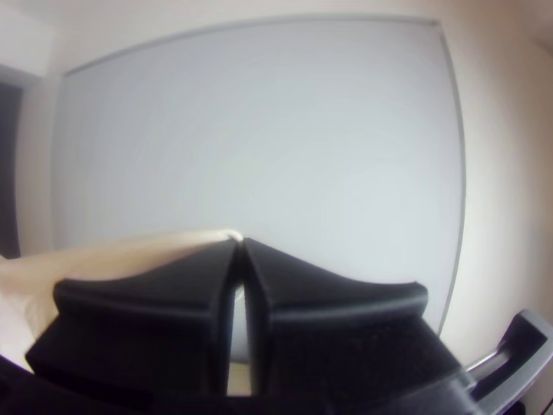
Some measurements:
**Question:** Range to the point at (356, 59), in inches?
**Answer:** It's 28.9 in away.

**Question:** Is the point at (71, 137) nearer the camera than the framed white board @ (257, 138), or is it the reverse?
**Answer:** The framed white board @ (257, 138).

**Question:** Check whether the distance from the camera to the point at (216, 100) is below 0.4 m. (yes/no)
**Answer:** No

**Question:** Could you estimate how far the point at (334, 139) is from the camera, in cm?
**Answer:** 78.2 cm or so.

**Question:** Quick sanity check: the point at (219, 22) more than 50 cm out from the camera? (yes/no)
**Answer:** Yes

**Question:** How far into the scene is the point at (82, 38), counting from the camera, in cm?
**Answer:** The camera is 87.5 cm from the point at (82, 38).

